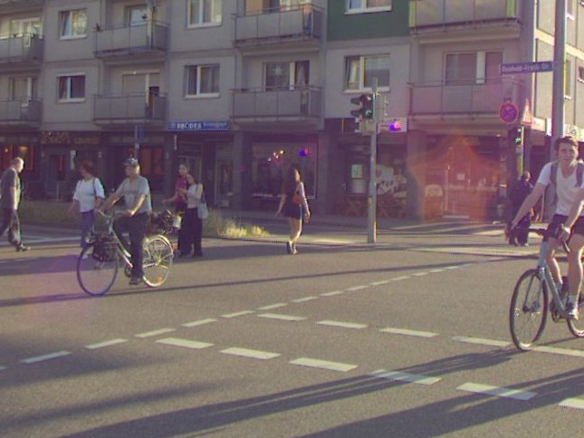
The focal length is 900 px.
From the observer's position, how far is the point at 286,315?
9.23 m

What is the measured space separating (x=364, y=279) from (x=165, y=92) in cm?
2611

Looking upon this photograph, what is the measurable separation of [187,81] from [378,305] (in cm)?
2800

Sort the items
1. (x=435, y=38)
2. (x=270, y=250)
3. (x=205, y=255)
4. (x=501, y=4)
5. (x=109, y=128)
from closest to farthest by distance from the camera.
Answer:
(x=205, y=255) < (x=270, y=250) < (x=501, y=4) < (x=435, y=38) < (x=109, y=128)

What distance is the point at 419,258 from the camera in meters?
15.8

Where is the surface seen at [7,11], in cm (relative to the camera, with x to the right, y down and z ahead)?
(-1402, -985, 4273)

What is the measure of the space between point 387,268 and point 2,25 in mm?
34489

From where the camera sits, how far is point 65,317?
904cm

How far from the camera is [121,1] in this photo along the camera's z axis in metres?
39.0

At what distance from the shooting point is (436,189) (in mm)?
34817

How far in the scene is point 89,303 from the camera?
9.94 m

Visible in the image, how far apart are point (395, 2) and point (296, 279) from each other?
21404 millimetres

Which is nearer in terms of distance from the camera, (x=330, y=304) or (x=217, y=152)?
(x=330, y=304)

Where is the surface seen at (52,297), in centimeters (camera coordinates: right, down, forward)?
(-280, 89, 1034)

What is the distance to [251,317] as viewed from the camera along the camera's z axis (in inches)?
360

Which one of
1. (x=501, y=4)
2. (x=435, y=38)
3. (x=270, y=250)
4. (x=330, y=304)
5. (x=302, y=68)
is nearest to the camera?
(x=330, y=304)

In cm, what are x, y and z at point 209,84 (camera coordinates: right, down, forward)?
(-339, -530, 3653)

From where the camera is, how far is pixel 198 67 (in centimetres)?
3646

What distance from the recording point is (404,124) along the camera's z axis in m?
31.9

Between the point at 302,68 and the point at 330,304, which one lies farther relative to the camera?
the point at 302,68

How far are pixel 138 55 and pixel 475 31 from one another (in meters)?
14.8

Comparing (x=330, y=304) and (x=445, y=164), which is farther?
(x=445, y=164)

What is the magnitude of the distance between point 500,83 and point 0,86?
25313 millimetres
